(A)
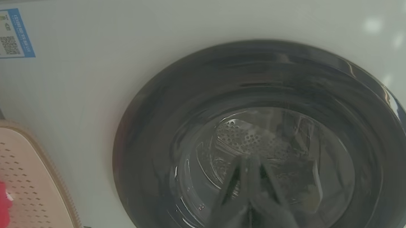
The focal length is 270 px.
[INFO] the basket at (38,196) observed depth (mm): 508
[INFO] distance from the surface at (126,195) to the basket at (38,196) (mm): 149
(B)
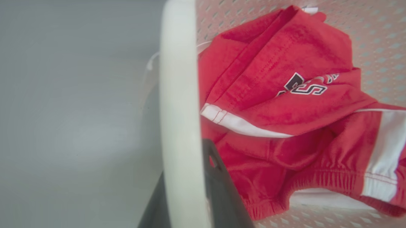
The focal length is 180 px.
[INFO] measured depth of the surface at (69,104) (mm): 182
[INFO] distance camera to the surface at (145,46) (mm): 203
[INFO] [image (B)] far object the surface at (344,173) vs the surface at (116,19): surface at (116,19)
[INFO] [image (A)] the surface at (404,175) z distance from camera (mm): 343
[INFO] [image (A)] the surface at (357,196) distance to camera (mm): 402
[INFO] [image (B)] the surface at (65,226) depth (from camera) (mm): 176
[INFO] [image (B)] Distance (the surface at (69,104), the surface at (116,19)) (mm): 100
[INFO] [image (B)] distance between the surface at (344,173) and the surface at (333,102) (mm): 60
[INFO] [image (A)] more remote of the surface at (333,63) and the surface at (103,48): surface at (103,48)
